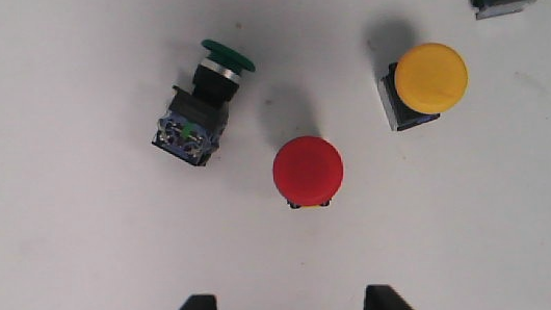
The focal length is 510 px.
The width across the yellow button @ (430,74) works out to 0.037 m.
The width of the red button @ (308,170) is 0.036 m.
